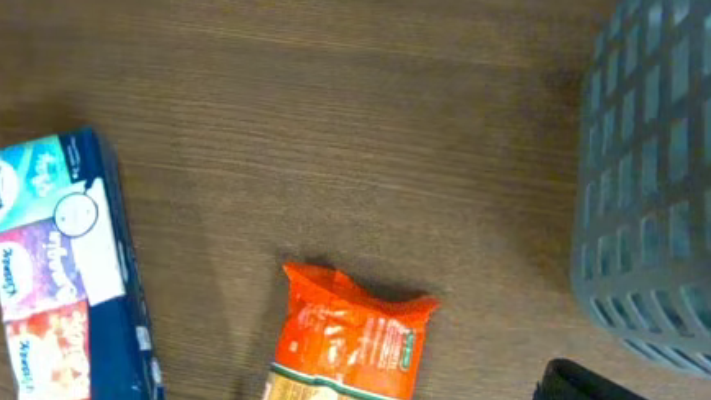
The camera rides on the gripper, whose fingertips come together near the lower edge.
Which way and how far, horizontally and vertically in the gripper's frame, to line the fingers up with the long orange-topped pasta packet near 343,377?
right 39 mm, down 151 mm
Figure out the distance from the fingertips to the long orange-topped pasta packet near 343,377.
223 mm
